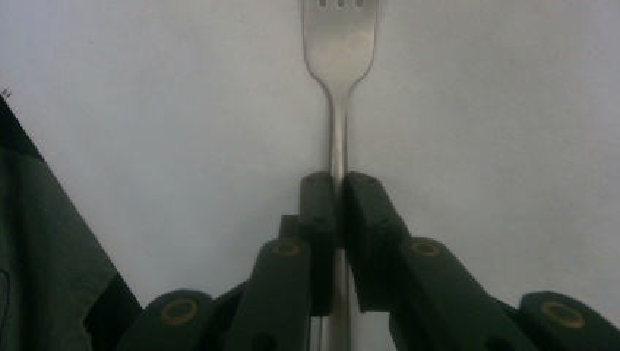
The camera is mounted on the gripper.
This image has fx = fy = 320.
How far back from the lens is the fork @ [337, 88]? 0.106m or so.
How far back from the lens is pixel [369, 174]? 0.105m or so.
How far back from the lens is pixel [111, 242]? 0.114m or so.
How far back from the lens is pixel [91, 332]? 0.151m or so.
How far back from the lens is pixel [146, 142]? 0.111m or so.
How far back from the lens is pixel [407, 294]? 0.063m or so.
